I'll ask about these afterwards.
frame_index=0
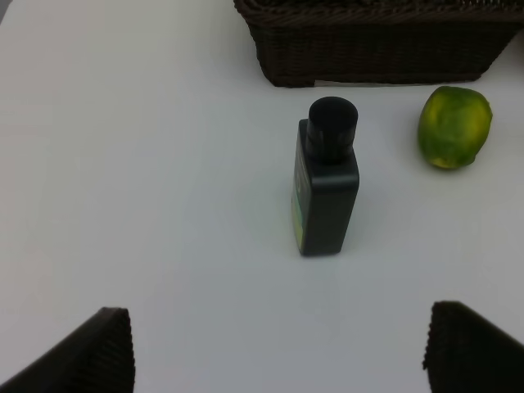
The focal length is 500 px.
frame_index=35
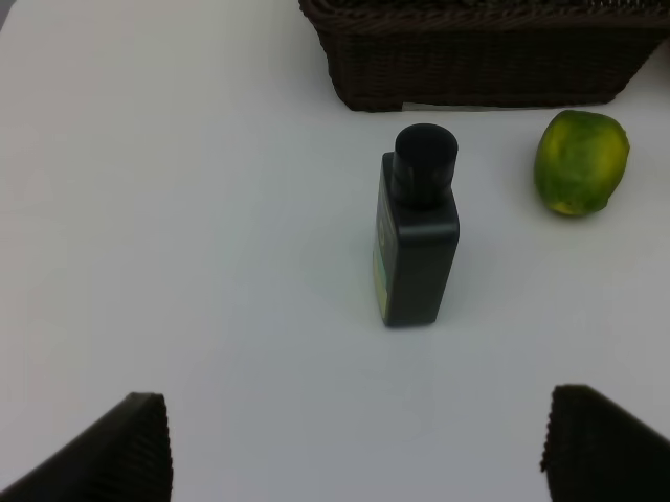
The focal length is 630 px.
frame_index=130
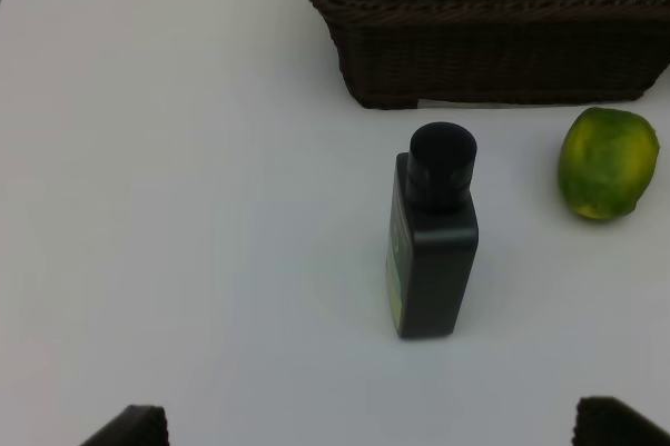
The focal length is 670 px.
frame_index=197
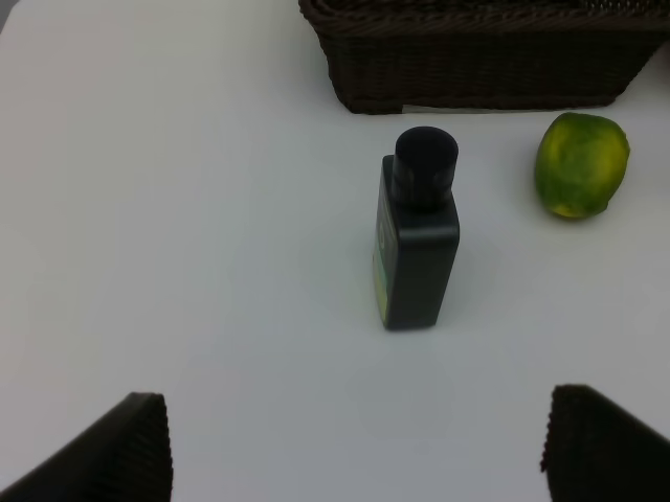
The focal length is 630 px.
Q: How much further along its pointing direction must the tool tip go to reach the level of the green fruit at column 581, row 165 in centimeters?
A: 31.9
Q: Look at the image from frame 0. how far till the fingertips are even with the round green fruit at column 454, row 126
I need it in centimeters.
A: 32.1
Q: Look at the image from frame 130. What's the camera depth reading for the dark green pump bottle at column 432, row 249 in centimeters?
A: 33.7
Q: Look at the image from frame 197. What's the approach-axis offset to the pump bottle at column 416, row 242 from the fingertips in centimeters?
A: 20.9
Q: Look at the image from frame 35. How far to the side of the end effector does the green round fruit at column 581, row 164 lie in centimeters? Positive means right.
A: 16.2
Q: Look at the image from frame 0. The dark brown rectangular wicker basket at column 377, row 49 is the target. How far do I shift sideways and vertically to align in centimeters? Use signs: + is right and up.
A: [10.6, 1.9]
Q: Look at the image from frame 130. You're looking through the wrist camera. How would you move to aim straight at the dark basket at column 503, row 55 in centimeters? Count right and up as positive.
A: [10.6, 2.0]
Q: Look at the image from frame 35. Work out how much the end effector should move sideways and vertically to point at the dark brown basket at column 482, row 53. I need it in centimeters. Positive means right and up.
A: [10.4, 2.7]
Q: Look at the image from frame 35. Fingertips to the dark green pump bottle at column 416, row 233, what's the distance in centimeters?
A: 21.7
